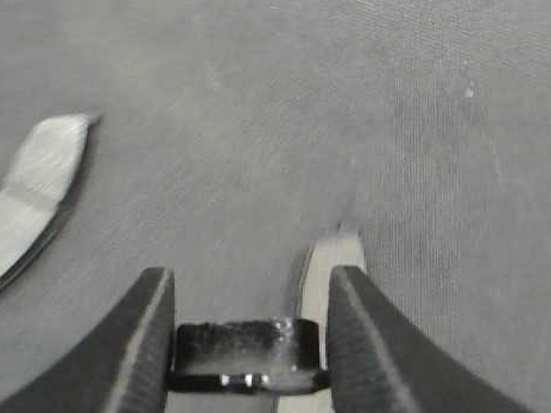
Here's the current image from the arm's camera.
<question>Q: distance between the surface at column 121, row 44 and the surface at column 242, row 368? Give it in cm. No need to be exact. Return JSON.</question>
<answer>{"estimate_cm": 28}</answer>
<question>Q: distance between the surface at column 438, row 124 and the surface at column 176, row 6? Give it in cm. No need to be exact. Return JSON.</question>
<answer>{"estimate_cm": 17}</answer>
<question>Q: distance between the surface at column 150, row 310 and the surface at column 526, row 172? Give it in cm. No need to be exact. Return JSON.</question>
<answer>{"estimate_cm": 27}</answer>
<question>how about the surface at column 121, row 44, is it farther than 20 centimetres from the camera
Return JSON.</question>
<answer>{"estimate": true}</answer>
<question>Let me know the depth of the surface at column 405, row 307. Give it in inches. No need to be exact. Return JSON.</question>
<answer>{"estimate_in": 12}</answer>
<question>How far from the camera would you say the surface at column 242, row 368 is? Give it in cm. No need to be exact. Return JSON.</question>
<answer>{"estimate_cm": 11}</answer>
